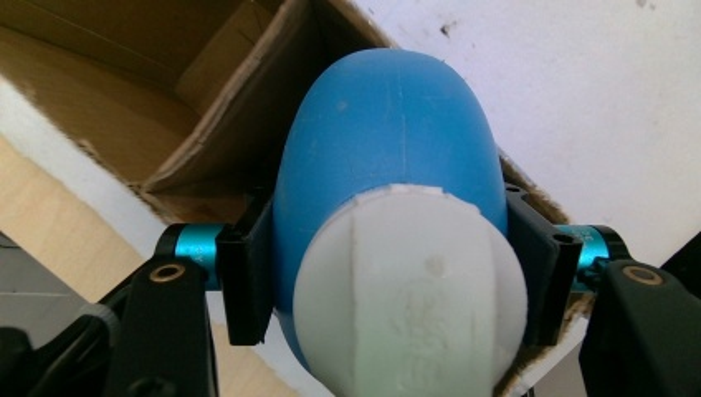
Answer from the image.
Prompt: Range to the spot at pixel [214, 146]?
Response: Its depth is about 14.6 centimetres.

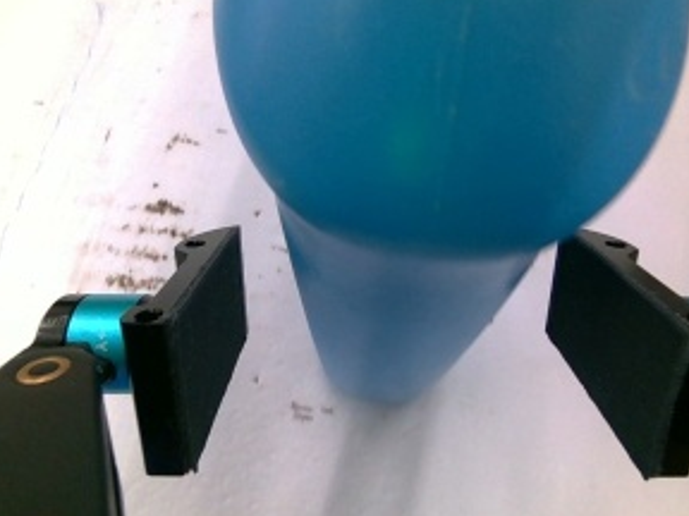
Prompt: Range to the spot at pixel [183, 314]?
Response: Its depth is about 8.0 centimetres.

